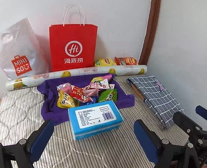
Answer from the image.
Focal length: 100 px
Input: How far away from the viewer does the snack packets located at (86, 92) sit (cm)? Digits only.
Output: 40.1
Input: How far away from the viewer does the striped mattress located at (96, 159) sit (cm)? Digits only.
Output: 23.5
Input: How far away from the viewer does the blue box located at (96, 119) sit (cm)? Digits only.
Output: 28.5
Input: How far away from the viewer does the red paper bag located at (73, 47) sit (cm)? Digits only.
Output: 45.8
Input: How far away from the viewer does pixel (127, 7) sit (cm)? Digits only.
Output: 54.2
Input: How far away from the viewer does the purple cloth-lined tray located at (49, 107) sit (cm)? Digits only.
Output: 33.1
